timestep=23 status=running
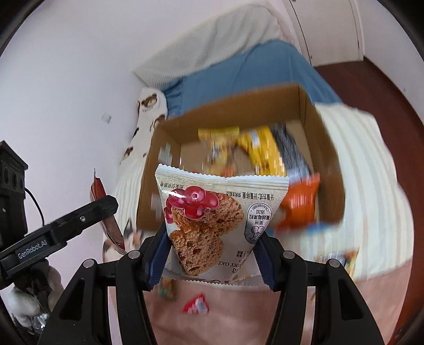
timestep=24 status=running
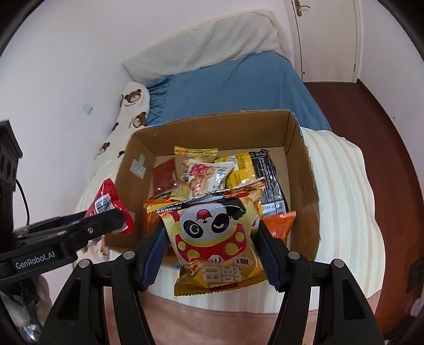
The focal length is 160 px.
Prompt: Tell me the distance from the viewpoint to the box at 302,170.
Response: The box at 302,170 is at a depth of 22.5cm.

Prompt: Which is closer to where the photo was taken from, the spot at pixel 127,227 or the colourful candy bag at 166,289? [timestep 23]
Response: Out of the spot at pixel 127,227 and the colourful candy bag at 166,289, closest to the camera is the colourful candy bag at 166,289.

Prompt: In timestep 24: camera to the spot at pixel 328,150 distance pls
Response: The distance between the camera and the spot at pixel 328,150 comes out to 30.6cm.

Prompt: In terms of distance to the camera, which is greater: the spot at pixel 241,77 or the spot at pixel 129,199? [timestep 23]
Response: Of the spot at pixel 241,77 and the spot at pixel 129,199, the more remote from the camera is the spot at pixel 241,77.

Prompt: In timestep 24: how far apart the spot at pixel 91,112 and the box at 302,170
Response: The vector from the spot at pixel 91,112 to the box at 302,170 has a length of 142.7cm.

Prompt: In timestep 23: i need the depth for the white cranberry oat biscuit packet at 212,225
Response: The distance from the camera to the white cranberry oat biscuit packet at 212,225 is 9.3cm.

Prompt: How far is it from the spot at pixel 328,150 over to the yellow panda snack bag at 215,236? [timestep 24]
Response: Taking depth into account, the spot at pixel 328,150 and the yellow panda snack bag at 215,236 are 35.8cm apart.

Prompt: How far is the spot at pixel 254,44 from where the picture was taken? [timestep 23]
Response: The camera is separated from the spot at pixel 254,44 by 109.3cm.

